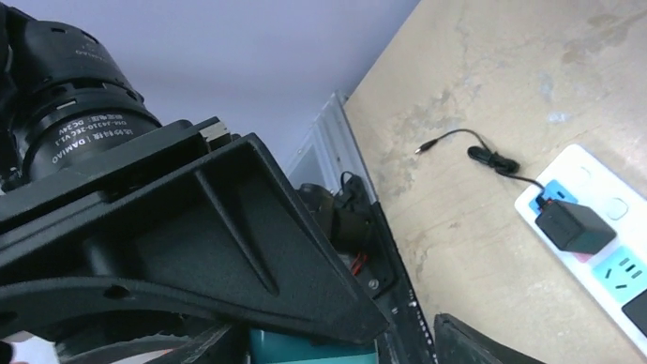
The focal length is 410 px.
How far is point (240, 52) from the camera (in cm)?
64.4
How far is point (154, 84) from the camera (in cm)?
65.1
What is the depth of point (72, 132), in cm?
15.2
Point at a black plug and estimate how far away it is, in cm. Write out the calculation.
Location: (569, 222)
Opposite edges: (536, 220), (615, 237)
Apparent size = sqrt((615 - 536)**2 + (237 - 220)**2) = 81 px
Actual size ~ 6.3 cm
Depth = focal length * actual size / apparent size = 410 * 6.3 / 81 = 31.9 cm
